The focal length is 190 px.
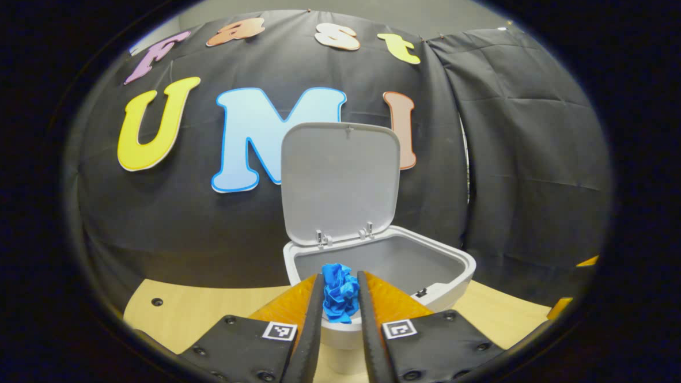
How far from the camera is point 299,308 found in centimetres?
8.5

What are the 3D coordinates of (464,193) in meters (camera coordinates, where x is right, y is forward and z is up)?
(0.595, 0.745, -0.007)

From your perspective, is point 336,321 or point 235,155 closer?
point 336,321

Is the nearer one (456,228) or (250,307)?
(250,307)

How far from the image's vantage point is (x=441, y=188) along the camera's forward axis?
2.453ft

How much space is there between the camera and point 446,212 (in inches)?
29.48

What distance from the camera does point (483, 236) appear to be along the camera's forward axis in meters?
0.646

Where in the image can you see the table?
[200, 308]

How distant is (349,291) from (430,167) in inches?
29.92

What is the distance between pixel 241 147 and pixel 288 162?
10.82 inches

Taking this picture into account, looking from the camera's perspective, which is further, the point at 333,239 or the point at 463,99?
the point at 463,99

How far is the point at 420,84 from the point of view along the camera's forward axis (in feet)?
2.384

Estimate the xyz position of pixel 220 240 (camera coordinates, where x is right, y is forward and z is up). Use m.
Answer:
(-0.352, 0.440, -0.162)

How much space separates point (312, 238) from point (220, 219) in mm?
323

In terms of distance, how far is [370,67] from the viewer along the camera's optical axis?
59.9cm

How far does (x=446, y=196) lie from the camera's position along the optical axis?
2.467ft

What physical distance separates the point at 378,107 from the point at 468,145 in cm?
53.2

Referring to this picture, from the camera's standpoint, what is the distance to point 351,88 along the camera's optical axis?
0.573m
